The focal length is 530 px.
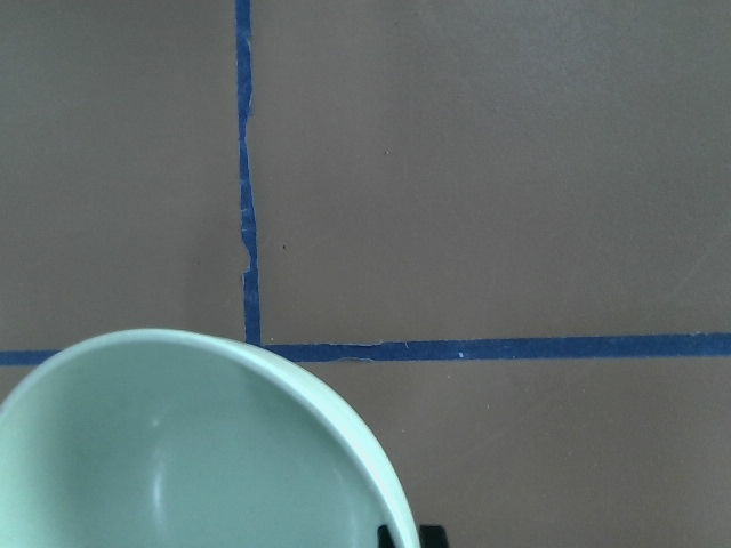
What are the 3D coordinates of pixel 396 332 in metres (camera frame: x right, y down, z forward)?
(0.015, 0.031, 0.268)

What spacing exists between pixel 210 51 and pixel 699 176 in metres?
0.262

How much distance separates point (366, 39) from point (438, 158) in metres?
0.076

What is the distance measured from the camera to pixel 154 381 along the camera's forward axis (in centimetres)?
18.5

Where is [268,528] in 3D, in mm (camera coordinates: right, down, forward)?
(-34, 89, 185)

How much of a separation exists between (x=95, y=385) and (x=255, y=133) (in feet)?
0.548

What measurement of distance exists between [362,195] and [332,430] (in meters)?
0.134

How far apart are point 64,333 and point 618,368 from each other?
0.321 metres

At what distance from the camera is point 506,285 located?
25.2 cm

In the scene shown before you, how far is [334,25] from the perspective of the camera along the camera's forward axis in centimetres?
28.3

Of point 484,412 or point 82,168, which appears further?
point 82,168

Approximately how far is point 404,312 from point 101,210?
8.00 inches

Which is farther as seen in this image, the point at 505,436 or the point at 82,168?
the point at 82,168

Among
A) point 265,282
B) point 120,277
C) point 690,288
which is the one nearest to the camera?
point 690,288

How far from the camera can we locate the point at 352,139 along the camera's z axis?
0.913 feet

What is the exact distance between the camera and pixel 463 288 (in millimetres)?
259

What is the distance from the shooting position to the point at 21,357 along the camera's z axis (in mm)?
346

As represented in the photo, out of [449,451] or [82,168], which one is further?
[82,168]

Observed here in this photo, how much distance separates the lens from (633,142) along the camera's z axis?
0.778ft

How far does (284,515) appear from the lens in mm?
184

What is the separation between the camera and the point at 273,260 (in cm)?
29.1

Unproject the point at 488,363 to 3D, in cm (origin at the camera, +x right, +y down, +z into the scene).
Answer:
(5.8, 4.4, 25.4)

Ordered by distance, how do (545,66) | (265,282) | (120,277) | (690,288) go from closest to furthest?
1. (690,288)
2. (545,66)
3. (265,282)
4. (120,277)
